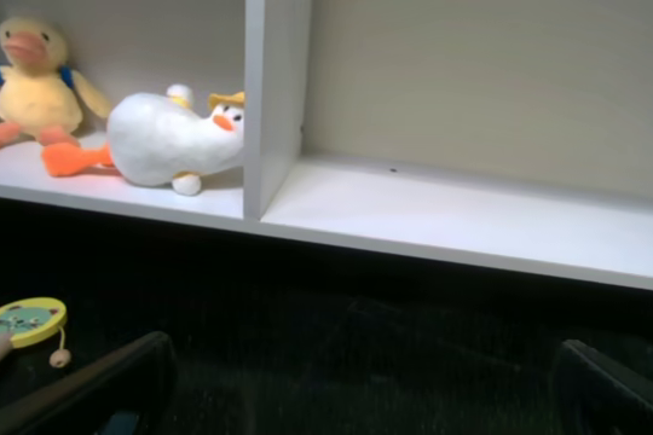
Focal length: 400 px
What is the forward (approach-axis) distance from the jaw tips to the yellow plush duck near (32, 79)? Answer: Still 30.7 centimeters.
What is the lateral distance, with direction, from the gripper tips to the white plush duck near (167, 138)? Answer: Roughly 16.0 centimeters to the left for the white plush duck near (167, 138).
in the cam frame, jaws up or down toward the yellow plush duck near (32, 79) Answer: I'd say up.
